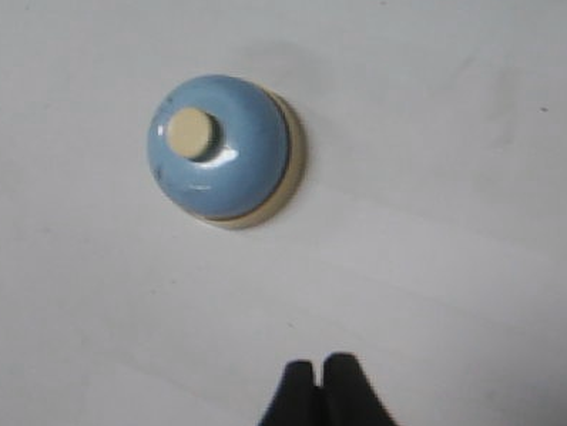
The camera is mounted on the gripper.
> Please tell me the depth of the surface at (463, 10) as seen from the camera.
Roughly 29 centimeters
> If you measured from the camera, would the surface at (9, 153) or the surface at (235, 87) be closer?
The surface at (235, 87)
> distance camera the surface at (231, 84)
Roughly 28 centimeters
> In this picture, how far from the camera is the surface at (49, 147)?
Roughly 34 centimeters
> Quick one: depth of the surface at (493, 288)?
Roughly 27 centimeters
> I'd like the distance from the camera to the surface at (203, 99).
Roughly 28 centimeters
> How far is the surface at (49, 147) to the surface at (231, 84)?
Roughly 11 centimeters
